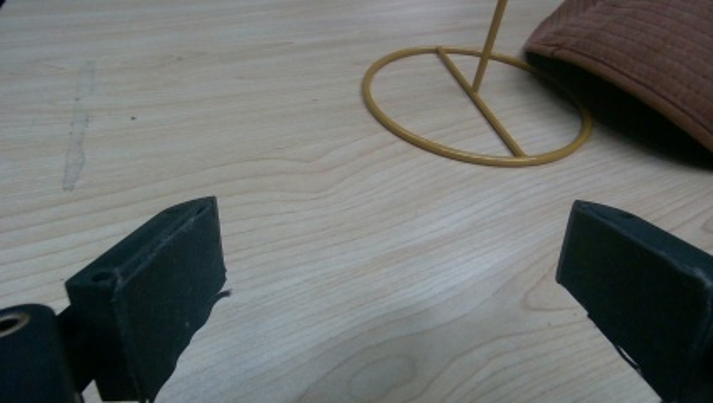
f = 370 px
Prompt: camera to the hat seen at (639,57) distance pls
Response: That's 23cm.

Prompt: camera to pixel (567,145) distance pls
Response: That's 22cm.

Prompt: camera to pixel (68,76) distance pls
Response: That's 26cm.

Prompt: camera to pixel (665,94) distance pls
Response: That's 22cm.

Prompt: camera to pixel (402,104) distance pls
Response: That's 25cm.

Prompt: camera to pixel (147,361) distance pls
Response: That's 6cm.

